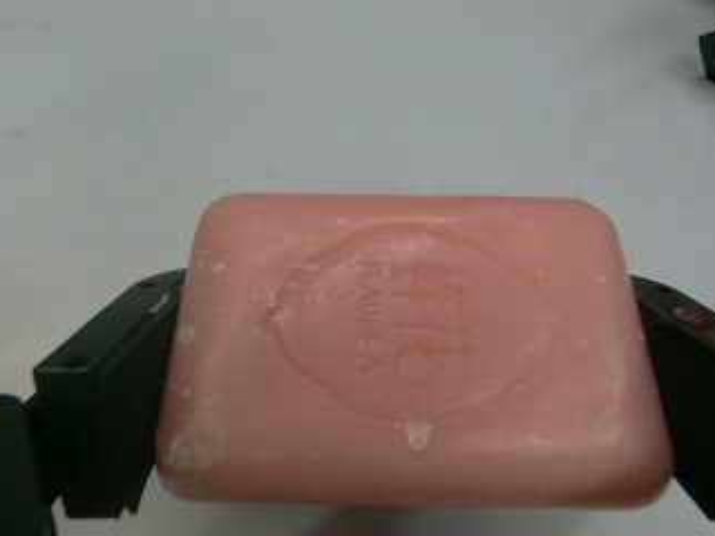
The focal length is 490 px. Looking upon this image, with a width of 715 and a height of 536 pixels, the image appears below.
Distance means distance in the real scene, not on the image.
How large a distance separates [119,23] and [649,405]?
0.252 meters

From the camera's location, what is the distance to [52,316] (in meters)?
0.143

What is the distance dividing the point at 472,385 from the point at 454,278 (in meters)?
0.017

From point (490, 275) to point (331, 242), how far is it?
0.085 feet

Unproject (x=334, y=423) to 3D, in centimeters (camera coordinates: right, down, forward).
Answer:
(-0.3, 2.2, 6.7)

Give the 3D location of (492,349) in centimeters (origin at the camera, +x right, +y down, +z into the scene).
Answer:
(2.0, 1.2, 7.2)

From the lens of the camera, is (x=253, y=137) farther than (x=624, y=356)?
Yes

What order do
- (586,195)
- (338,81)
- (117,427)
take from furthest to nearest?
(338,81) → (586,195) → (117,427)

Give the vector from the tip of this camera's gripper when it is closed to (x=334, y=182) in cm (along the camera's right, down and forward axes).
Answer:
(-1.6, -3.9, 6.3)

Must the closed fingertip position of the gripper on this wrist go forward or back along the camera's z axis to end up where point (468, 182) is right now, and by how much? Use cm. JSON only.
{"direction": "forward", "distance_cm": 6.6}

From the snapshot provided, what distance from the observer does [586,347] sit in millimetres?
73

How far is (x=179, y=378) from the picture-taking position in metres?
0.072

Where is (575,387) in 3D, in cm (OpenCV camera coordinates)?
(3.1, 1.7, 7.0)

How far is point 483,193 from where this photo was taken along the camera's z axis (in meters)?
0.178

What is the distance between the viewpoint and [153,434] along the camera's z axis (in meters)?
0.072

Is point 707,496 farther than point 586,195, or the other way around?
point 586,195

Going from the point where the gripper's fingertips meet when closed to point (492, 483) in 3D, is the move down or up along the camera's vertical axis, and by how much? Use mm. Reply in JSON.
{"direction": "down", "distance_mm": 21}

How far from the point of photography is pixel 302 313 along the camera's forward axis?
7.4 centimetres

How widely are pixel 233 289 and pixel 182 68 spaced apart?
167 mm

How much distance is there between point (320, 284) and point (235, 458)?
0.028m

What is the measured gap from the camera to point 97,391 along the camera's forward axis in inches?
2.39

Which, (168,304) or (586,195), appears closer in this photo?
(168,304)

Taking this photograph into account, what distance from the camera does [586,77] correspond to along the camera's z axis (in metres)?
0.216

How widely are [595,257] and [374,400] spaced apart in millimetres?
43

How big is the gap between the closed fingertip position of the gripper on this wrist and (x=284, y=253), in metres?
0.041

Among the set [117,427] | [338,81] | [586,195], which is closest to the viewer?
[117,427]

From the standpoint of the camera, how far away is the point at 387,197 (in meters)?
0.085
